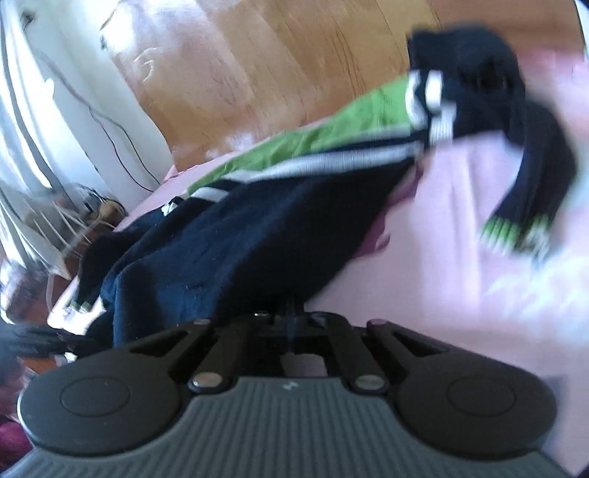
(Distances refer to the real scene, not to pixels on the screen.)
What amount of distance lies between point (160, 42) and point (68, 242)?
0.637m

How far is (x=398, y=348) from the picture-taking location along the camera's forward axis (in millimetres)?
72

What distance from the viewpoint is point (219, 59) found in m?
0.454

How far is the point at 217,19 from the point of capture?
380mm

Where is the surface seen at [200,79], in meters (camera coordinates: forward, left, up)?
(0.499, 0.218, 0.367)

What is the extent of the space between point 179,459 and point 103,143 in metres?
0.951

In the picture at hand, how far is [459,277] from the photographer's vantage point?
14.7 cm

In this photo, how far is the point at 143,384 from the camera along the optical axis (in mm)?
51

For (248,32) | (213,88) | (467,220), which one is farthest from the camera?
(213,88)

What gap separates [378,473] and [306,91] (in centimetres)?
56.1

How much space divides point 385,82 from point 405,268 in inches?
15.91

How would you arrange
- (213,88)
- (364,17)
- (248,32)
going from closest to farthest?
(364,17), (248,32), (213,88)

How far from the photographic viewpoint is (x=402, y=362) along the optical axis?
6.4 centimetres

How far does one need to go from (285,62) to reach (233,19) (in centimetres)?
14.0

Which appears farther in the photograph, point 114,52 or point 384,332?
point 114,52

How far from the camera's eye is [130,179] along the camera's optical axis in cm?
75.9

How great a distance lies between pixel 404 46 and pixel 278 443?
0.520 meters

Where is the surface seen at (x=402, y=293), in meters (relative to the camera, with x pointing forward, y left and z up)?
(0.164, -0.066, -0.031)

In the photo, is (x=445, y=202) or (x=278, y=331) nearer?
(x=278, y=331)

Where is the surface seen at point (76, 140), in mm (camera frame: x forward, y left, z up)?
(582, 675, 320)

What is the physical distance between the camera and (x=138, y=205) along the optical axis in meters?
0.770

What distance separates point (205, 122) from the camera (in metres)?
0.591

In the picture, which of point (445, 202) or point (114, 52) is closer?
point (445, 202)
